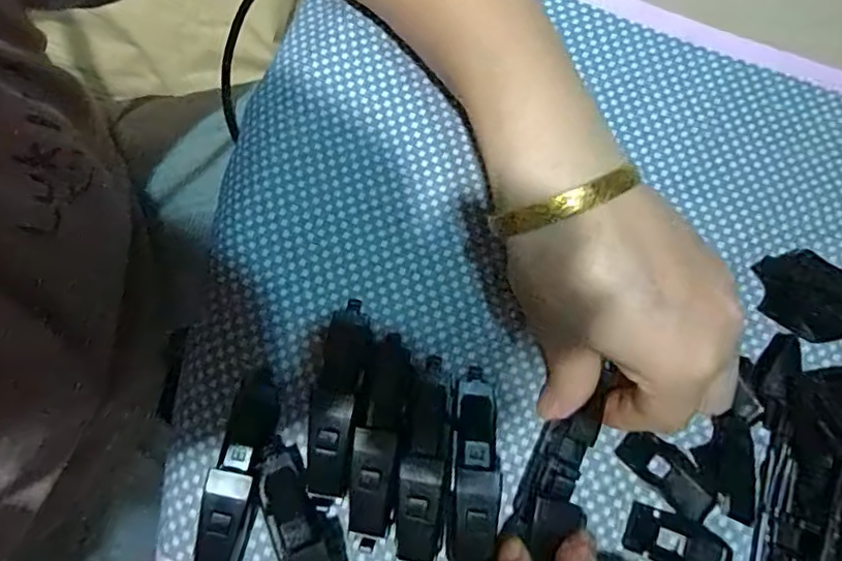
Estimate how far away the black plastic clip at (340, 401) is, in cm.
24.7
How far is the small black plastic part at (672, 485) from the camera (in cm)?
24.9
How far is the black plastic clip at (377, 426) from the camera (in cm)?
24.1
